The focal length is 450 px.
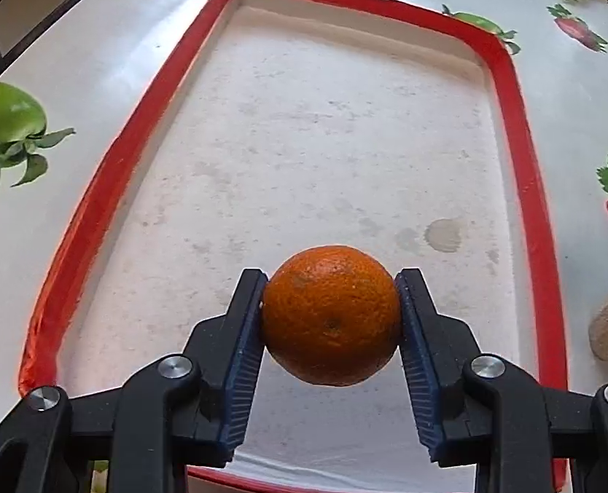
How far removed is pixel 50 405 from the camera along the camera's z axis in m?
0.071

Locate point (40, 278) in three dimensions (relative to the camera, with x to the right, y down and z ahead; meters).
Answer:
(-0.117, 0.019, 0.176)

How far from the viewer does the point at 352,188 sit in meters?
0.228

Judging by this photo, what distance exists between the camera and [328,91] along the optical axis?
0.261 m

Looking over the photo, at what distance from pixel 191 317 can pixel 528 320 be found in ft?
0.510

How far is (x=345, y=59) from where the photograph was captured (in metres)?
0.279

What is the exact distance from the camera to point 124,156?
0.621 feet

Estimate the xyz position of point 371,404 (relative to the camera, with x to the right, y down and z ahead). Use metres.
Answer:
(0.026, 0.066, 0.176)

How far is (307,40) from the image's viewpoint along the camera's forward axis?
0.284 m

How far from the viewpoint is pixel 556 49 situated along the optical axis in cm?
35.0

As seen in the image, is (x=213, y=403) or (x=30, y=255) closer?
(x=213, y=403)

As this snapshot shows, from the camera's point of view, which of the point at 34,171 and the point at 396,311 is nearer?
the point at 396,311

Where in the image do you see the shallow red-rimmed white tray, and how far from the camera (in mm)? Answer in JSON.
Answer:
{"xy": [528, 154], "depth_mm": 229}

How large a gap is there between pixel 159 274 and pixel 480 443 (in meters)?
0.152

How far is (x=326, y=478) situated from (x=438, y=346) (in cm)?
9.9

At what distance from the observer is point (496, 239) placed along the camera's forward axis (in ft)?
0.741

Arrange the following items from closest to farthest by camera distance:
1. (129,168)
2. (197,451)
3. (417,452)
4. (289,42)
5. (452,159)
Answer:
1. (197,451)
2. (417,452)
3. (129,168)
4. (452,159)
5. (289,42)

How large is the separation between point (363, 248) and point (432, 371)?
0.129 metres
